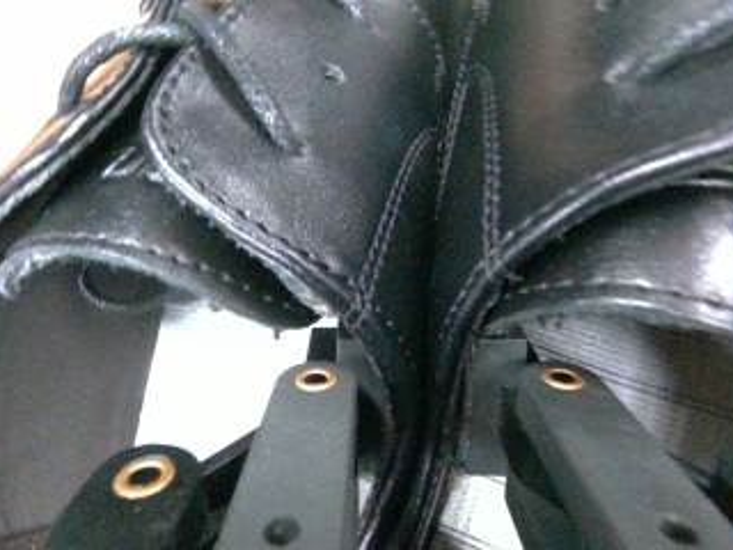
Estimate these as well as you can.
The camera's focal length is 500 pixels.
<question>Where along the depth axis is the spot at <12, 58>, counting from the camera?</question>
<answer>0.238 m</answer>
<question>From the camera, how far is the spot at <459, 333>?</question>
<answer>0.080 m</answer>
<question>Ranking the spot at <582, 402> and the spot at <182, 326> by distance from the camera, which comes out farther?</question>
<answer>The spot at <182, 326></answer>
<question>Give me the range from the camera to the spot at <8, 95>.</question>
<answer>0.235 m</answer>
